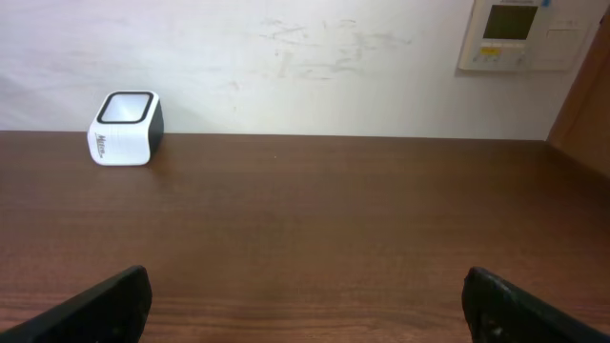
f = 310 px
Q1. Pixel (284,151) — depth (inches)? Answer in JSON.
A1. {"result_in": 22.2}

Q2. Pixel (412,59) — depth (inches)? Answer in JSON.
A2. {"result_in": 22.4}

Q3. Pixel (383,123) — depth (inches)? Answer in JSON.
A3. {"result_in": 24.9}

Q4. Pixel (577,268) — depth (inches)? Answer in JSON.
A4. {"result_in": 13.4}

Q5. Pixel (172,98) — depth (inches)? Answer in JSON.
A5. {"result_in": 23.0}

Q6. Pixel (59,264) — depth (inches)? Answer in JSON.
A6. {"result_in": 12.4}

